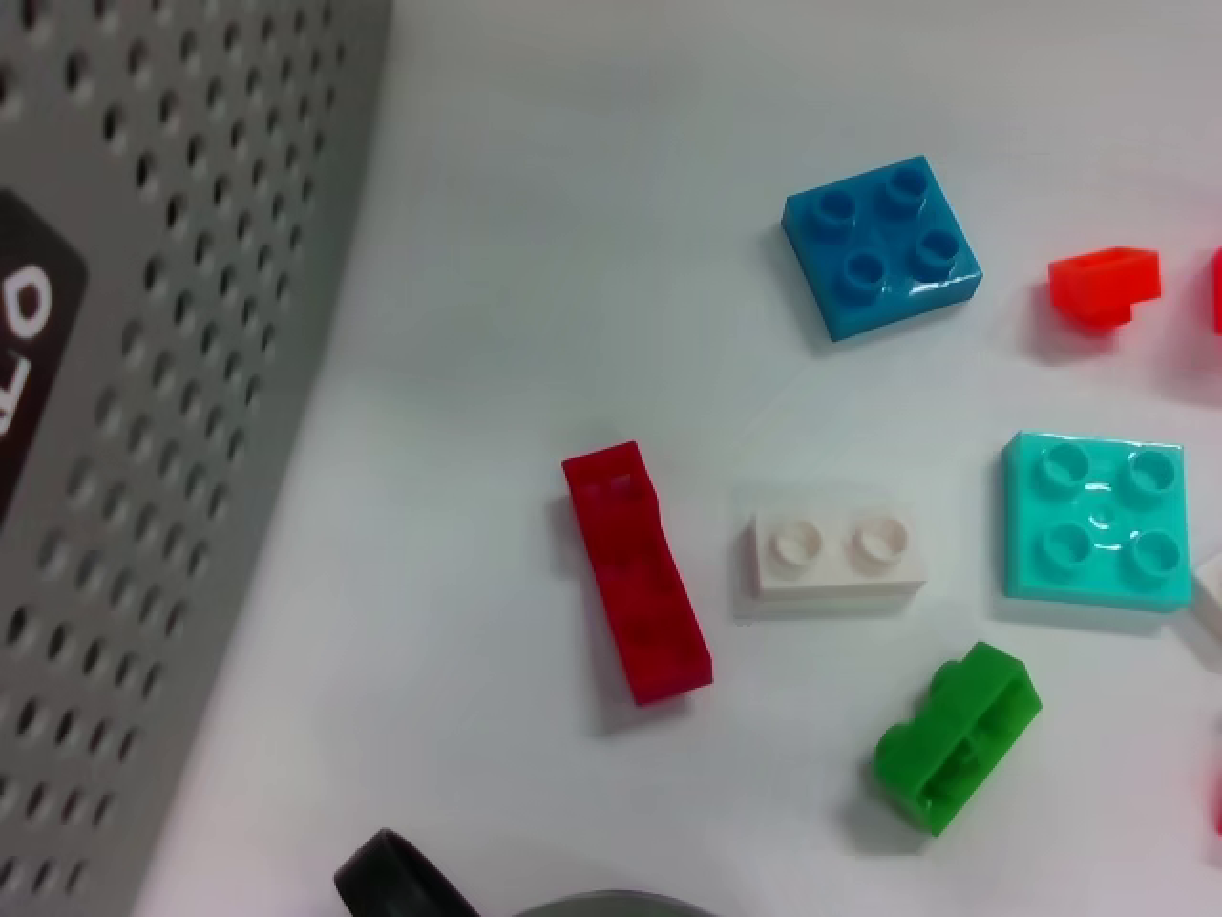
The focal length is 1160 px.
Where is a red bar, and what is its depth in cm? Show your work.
Pixel: (634, 598)
Edge pixels: (596, 451), (677, 696)
Apparent size = √((677 − 596)² + (696 − 451)²) = 258 px
Real size ≈ 4.9 cm
Depth = focal length × real size / apparent size = 1160 × 4.9 / 258 = 22.0 cm
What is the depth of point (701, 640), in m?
0.211
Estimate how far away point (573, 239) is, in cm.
25.4
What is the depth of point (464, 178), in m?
0.260
